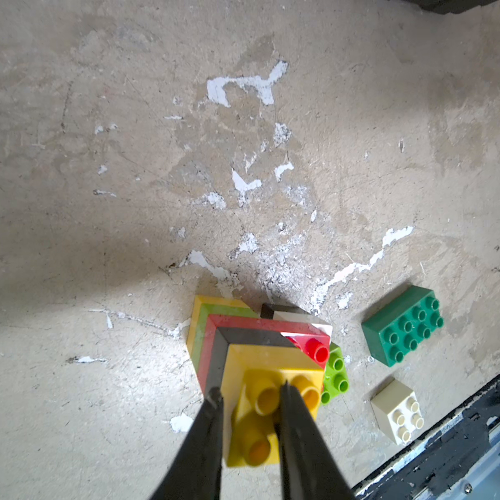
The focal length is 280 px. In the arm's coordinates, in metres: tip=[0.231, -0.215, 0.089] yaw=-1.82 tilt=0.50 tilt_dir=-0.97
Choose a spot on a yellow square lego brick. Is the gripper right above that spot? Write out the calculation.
Yellow square lego brick: pixel (261, 367)
Spot straight below the gripper: (254, 403)
Error right in the picture ≈ 0.002 m
Error up in the picture ≈ 0.014 m
Picture right, in the arm's axes = (cos(yaw), sin(yaw)) = (cos(-1.82), sin(-1.82)) = (-0.247, -0.969)
Picture up, in the arm's axes = (-sin(yaw), cos(yaw)) = (0.969, -0.247)
Move = error right × picture right + error up × picture up = 0.002 × (-0.247, -0.969) + 0.014 × (0.969, -0.247) = (0.013, -0.005) m
Target = tip + move = (0.231, -0.215) + (0.013, -0.005) = (0.244, -0.220) m
Length of the move = √(0.013² + (-0.005)²) = 0.014 m
Lined up (within 0.02 m)? 0.014 < 0.02, so yes
